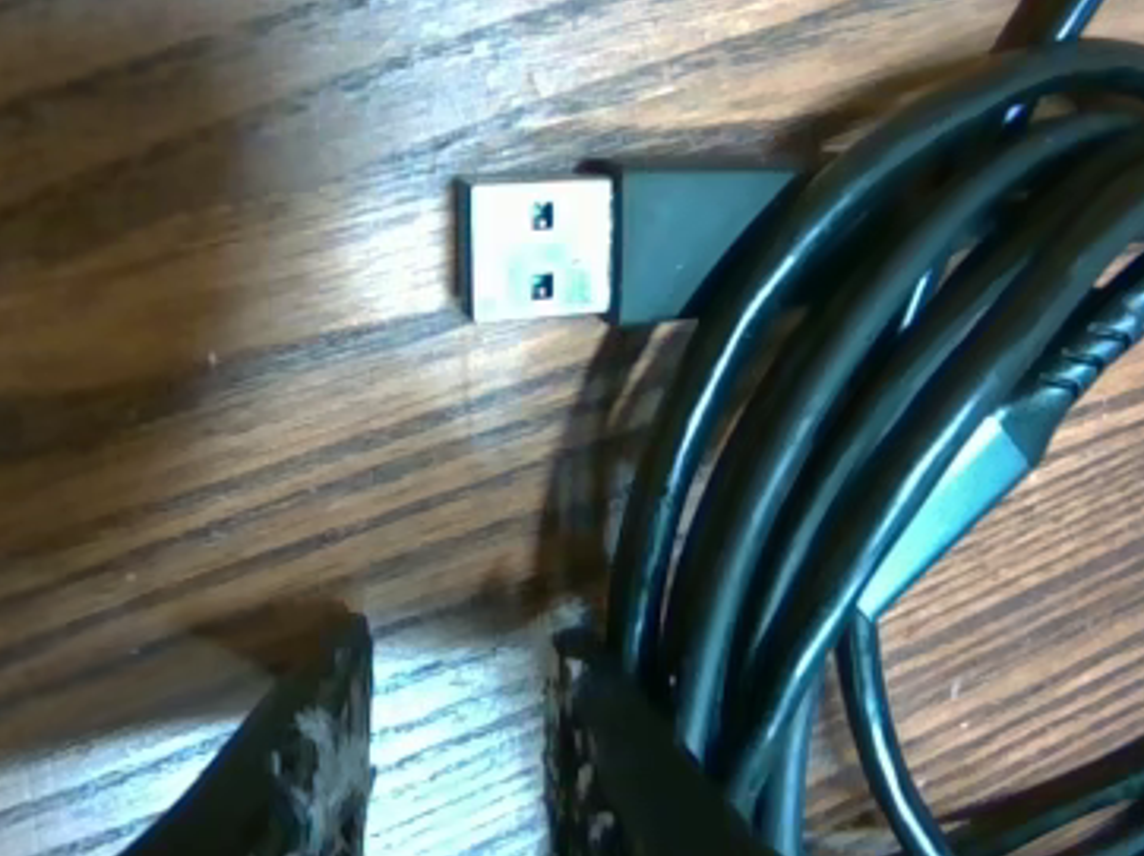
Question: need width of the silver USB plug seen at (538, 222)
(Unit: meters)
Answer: ~0.014 meters

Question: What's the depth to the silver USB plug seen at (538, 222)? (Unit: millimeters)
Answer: ~90 millimeters

